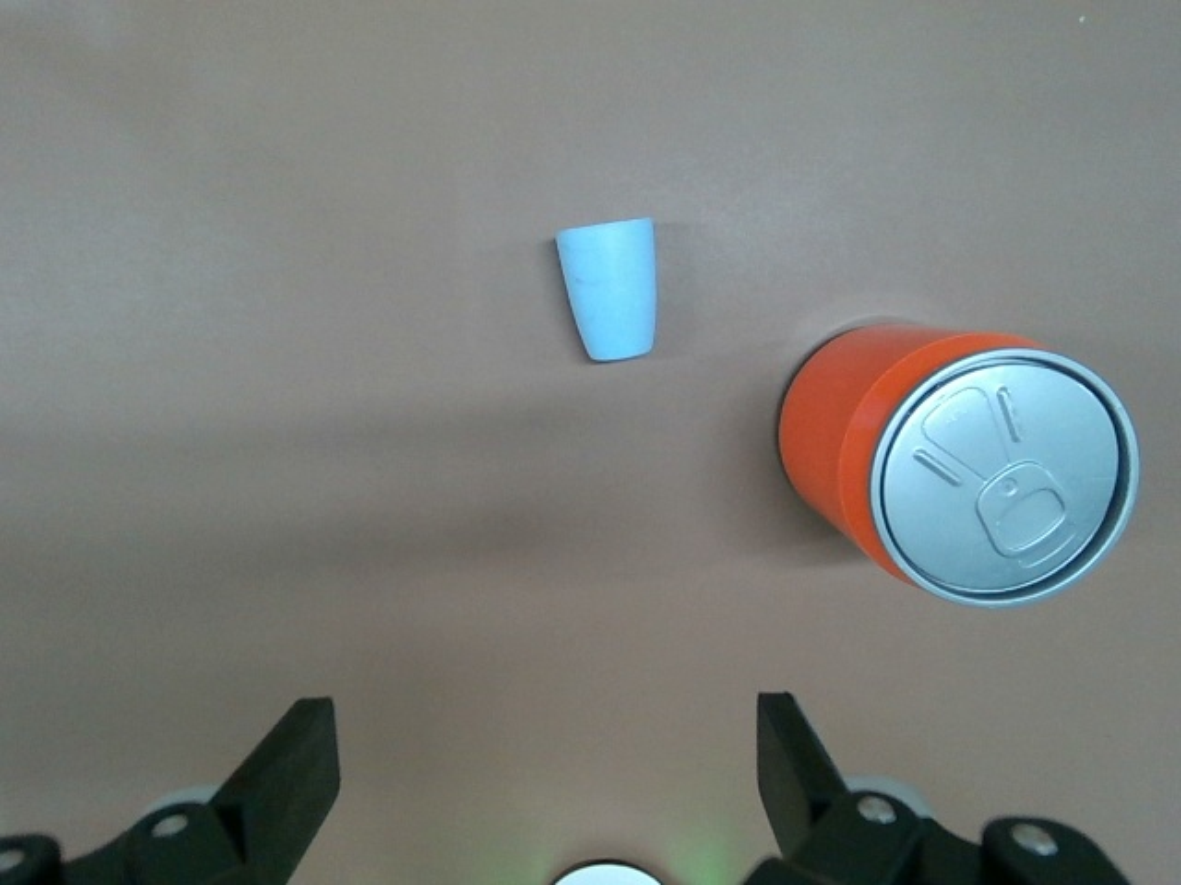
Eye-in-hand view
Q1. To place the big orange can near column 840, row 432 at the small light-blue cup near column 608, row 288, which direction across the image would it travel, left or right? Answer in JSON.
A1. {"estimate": "left"}

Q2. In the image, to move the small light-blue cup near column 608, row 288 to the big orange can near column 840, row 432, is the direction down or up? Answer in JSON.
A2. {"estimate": "down"}

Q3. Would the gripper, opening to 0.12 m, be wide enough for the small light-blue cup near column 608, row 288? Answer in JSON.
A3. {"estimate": true}

